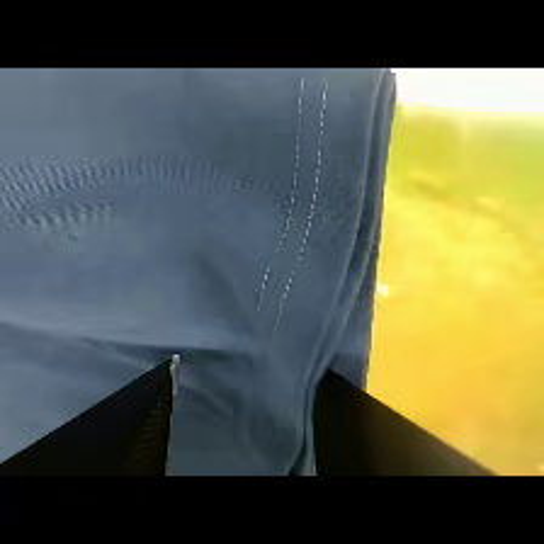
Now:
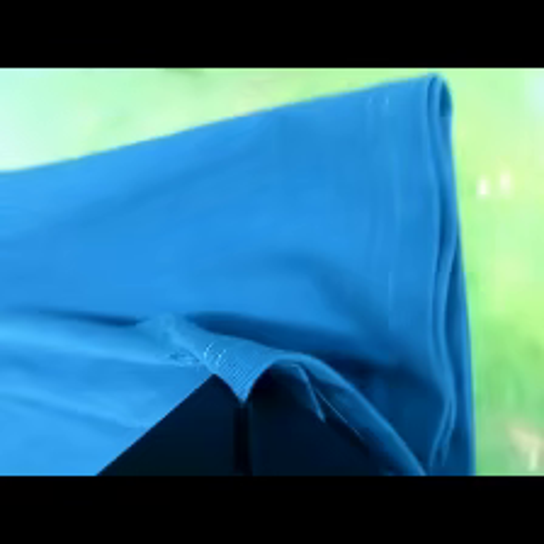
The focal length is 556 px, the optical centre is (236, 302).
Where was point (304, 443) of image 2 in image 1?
on the gripper
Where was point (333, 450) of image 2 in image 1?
on the gripper
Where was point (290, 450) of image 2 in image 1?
on the gripper
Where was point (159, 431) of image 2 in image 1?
on the gripper
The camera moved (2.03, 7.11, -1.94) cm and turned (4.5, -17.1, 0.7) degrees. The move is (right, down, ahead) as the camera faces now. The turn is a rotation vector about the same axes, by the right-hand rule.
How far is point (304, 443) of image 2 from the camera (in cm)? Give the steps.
In image 1: it moves with the camera, so can't triangulate
Depth by eye ≈ 13.6 cm
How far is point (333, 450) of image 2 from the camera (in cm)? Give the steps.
In image 1: it moves with the camera, so can't triangulate
Depth by eye ≈ 13.4 cm
